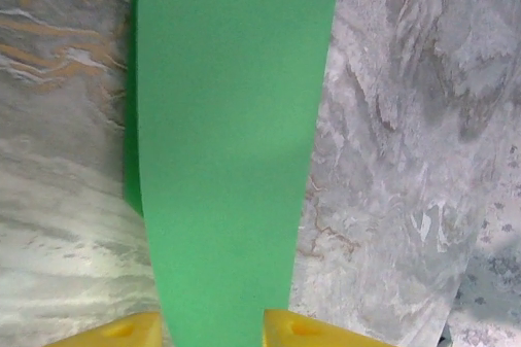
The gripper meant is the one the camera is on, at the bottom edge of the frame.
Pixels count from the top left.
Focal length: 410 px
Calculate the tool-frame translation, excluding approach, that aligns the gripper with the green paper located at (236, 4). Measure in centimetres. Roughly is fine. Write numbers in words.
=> right: one centimetre, up: seven centimetres
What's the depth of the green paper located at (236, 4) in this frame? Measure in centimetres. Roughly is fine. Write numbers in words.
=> fourteen centimetres
